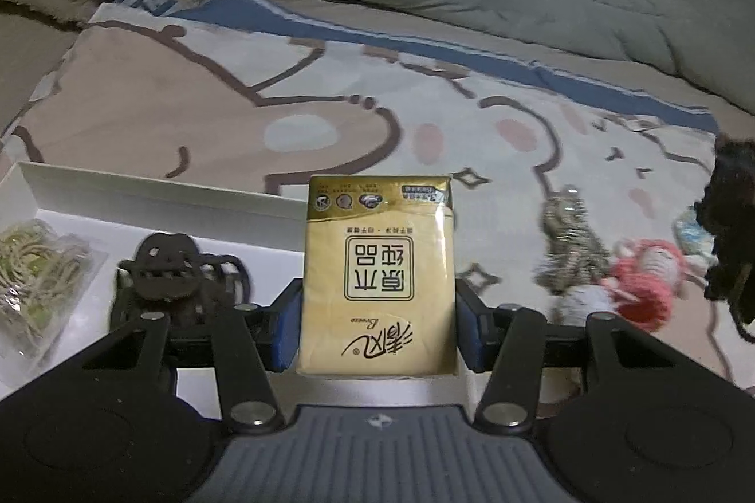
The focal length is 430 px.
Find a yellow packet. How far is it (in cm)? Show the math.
Position in the image: (378, 263)
Endpoints: (376, 176), (376, 376)
Size in the image = 376 - 176 = 200 px
Actual size ≈ 6.9 cm
Depth = focal length · actual size / size in the image = 430 · 6.9 / 200 = 14.8 cm
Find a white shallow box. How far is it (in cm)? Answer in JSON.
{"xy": [114, 211], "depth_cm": 26.3}
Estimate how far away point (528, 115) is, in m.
0.448
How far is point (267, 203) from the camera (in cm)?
26.5
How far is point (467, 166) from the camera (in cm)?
38.3
